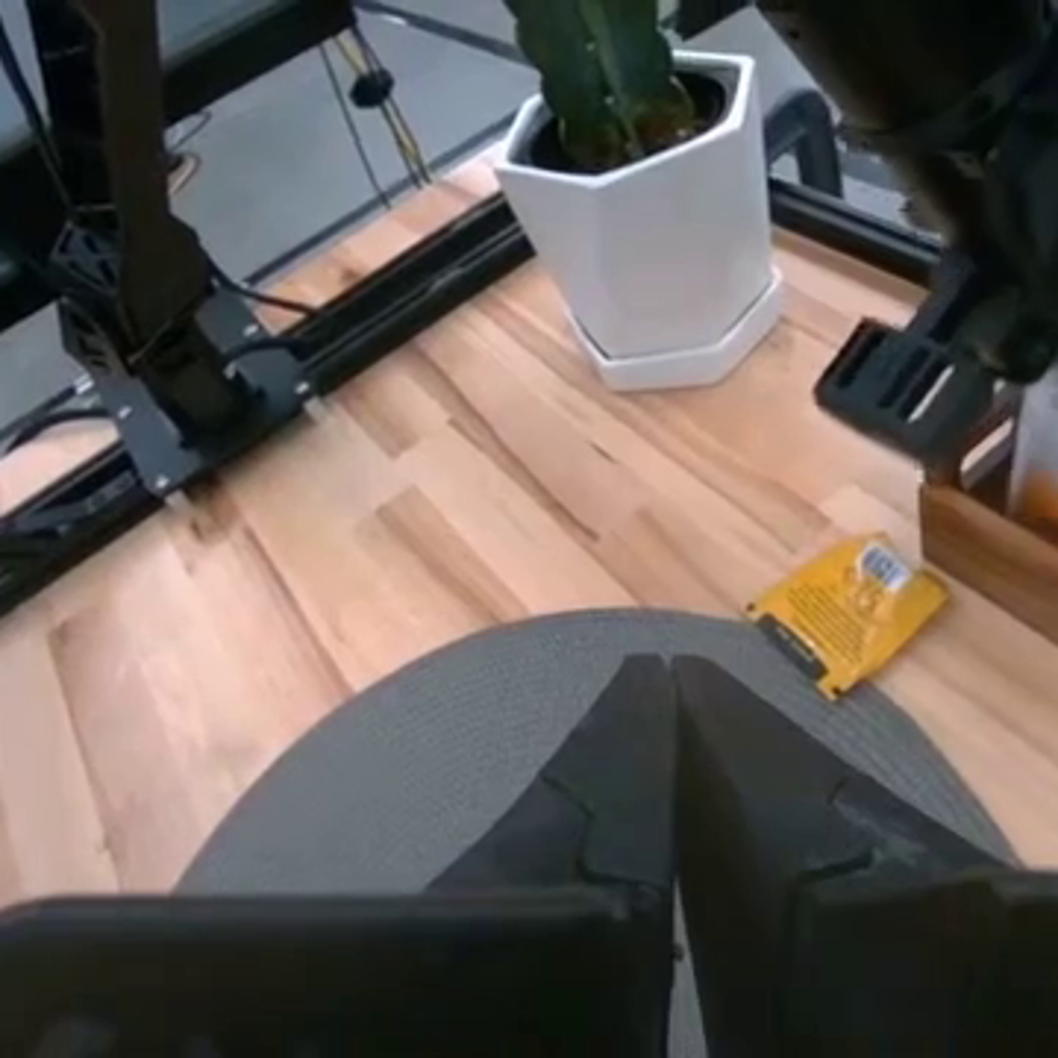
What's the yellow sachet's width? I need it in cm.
6.1 cm wide.
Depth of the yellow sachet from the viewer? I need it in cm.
41.4 cm.
